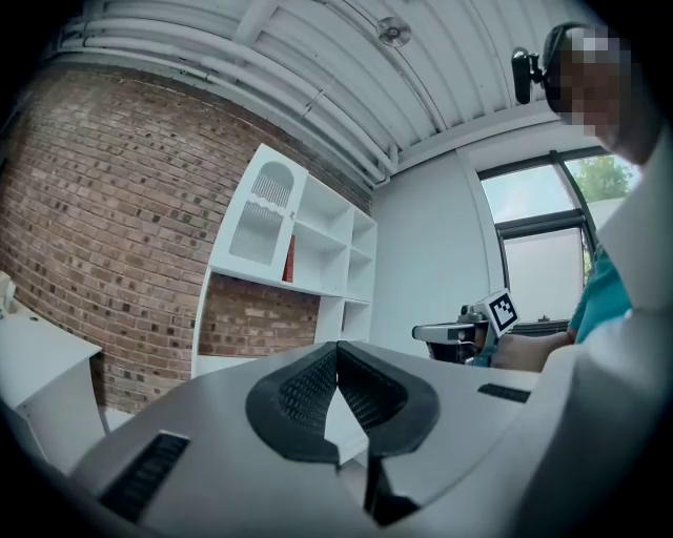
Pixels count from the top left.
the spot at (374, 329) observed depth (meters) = 1.38
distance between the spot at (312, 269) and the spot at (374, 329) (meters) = 0.82
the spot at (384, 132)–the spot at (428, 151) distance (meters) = 0.49
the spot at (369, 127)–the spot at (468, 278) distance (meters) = 1.66
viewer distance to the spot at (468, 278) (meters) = 0.93
